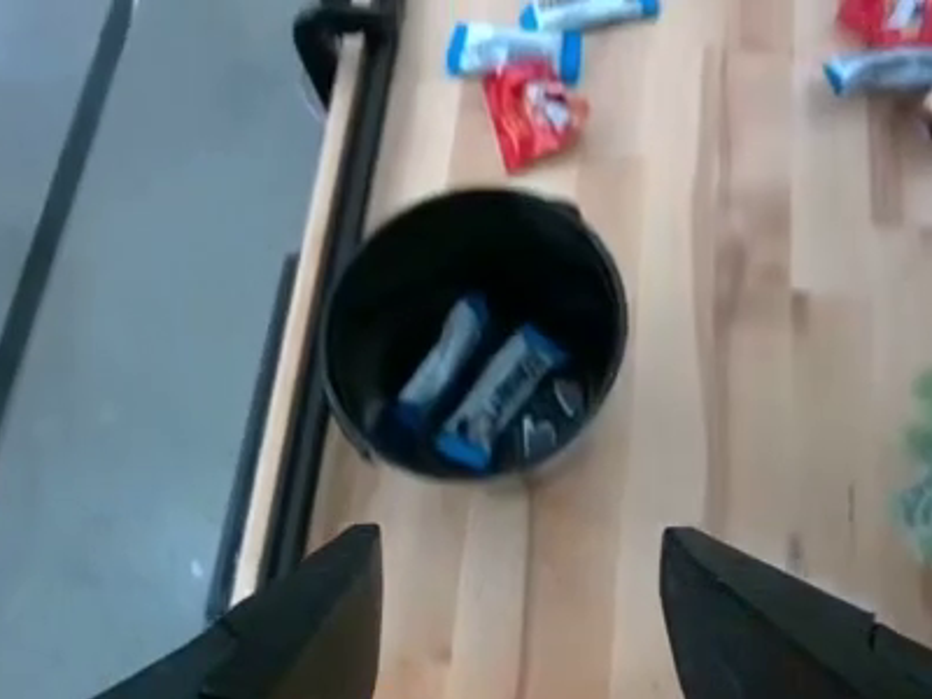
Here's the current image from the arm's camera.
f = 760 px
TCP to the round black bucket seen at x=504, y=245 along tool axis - 31.7 centimetres.
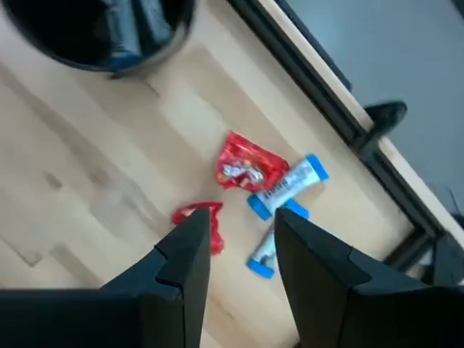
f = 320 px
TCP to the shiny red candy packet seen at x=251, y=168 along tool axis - 23.5 centimetres.
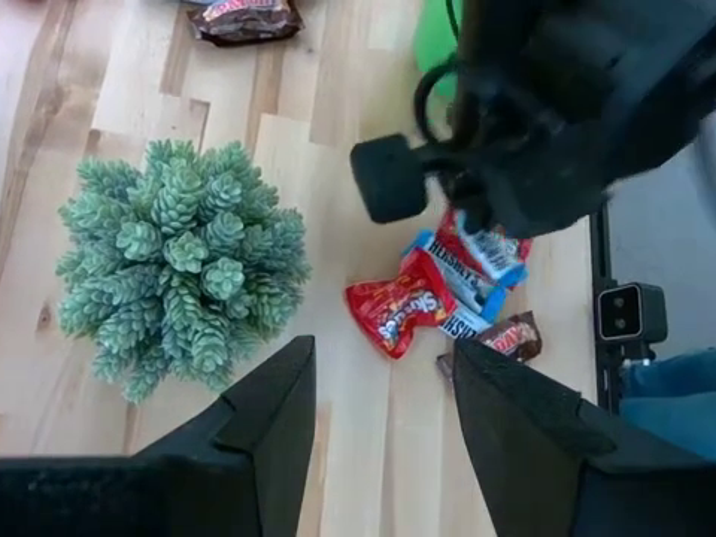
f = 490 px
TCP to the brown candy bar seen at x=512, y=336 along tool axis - 25.1 centimetres.
